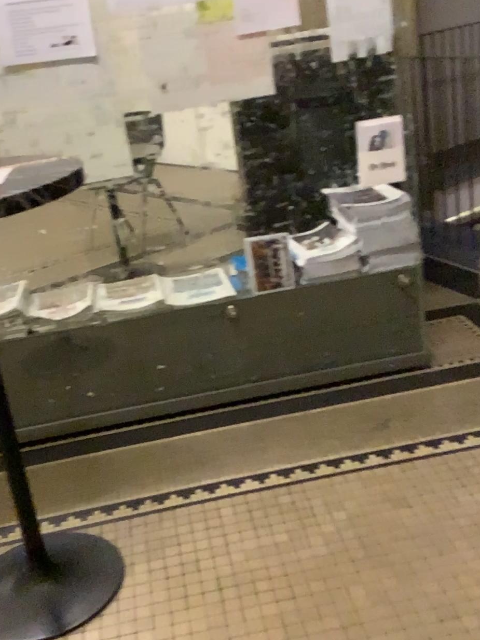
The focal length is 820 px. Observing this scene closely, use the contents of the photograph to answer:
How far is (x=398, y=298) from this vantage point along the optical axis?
310 centimetres

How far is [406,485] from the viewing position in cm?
245

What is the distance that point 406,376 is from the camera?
3088 millimetres

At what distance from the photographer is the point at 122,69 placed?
8.59 feet

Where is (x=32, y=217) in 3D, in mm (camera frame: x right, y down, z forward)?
(-717, -357, 2814)

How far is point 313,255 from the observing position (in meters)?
2.99

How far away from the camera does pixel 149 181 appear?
2.77 metres

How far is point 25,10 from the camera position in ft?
8.17

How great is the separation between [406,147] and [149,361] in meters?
1.72

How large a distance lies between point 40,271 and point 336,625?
1.58 metres

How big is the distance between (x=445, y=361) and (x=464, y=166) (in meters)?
1.36

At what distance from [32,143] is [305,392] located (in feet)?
4.33

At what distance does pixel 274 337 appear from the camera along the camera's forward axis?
120 inches

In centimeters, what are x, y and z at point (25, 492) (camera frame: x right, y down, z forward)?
(-56, 45, 214)

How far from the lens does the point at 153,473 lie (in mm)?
2696

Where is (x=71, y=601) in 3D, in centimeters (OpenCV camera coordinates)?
(-43, 72, 211)
